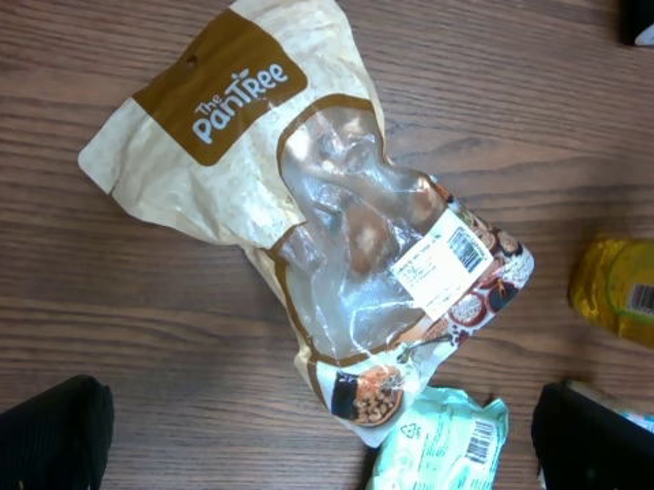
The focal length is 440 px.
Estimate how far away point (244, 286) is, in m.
0.26
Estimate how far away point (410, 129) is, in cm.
26.5
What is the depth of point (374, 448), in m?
0.28
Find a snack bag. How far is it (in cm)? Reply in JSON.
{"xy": [277, 191], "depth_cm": 20.7}
